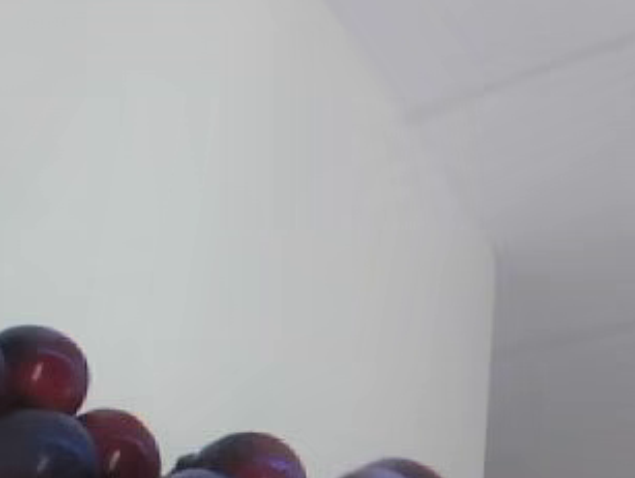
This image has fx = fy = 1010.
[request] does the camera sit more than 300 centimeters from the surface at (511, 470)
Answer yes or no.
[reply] No.
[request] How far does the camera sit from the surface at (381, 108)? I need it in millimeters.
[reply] 1060 millimeters.
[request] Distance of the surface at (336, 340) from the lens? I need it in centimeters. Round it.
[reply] 86 centimeters.
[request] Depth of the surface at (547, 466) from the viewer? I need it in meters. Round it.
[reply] 1.42 meters.
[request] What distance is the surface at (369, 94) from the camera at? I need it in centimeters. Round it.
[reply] 104 centimeters.
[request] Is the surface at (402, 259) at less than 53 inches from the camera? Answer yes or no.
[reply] Yes.
